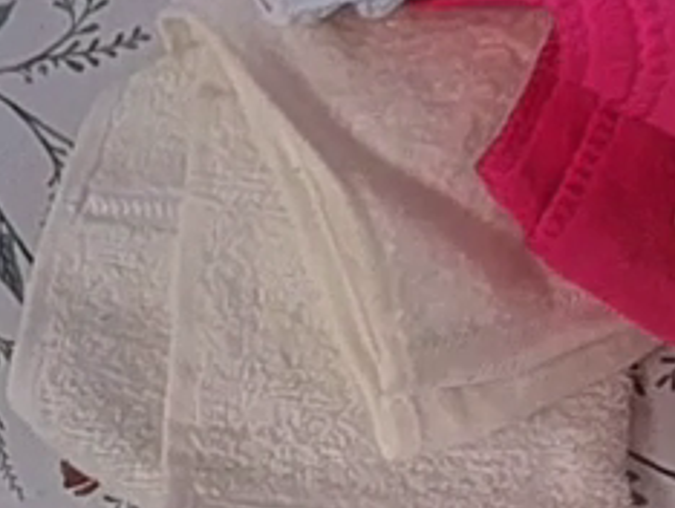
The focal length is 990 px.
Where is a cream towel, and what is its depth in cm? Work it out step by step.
Position in the image: (370, 119)
Edge pixels: (353, 24), (550, 403)
Span in pixels = sqrt((550 - 353)**2 + (403 - 24)**2) = 427 px
Physical span ~ 9.5 cm
Depth = focal length * physical span / span in pixels = 990 * 9.5 / 427 = 22.0 cm
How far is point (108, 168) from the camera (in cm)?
22.3
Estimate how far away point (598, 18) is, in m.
0.16
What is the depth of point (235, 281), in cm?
20.8
